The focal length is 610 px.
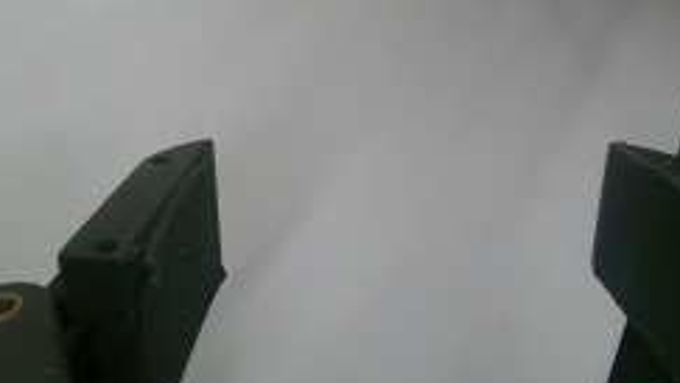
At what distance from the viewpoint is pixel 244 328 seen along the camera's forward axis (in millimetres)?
154

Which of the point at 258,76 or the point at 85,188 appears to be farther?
the point at 258,76

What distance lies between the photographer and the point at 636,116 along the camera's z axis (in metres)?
0.247

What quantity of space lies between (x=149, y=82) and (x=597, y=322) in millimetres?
158

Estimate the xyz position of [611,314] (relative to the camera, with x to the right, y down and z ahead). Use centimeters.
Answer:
(9.0, 4.1, 20.1)

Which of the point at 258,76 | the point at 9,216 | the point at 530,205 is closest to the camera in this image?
the point at 9,216

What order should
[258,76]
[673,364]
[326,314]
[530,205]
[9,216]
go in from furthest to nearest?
1. [530,205]
2. [258,76]
3. [326,314]
4. [9,216]
5. [673,364]

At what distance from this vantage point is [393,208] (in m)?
0.184

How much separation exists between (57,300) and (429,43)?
0.565ft

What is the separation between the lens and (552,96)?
231 millimetres

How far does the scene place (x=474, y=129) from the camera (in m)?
0.209

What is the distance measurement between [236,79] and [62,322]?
0.123 m

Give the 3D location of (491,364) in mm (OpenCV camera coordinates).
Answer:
(44, 50, 176)

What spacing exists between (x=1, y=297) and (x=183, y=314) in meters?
0.023

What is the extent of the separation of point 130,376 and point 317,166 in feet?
0.374

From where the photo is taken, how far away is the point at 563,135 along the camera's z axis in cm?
22.5

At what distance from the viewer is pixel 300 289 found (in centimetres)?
16.3

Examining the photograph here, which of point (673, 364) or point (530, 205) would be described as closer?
point (673, 364)

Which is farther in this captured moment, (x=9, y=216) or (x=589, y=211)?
(x=589, y=211)

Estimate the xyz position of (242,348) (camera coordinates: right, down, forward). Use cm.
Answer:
(-2.4, 3.9, 15.2)

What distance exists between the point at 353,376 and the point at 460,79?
112 mm

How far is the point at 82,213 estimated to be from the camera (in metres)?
0.149

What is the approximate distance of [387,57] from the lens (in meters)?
0.206
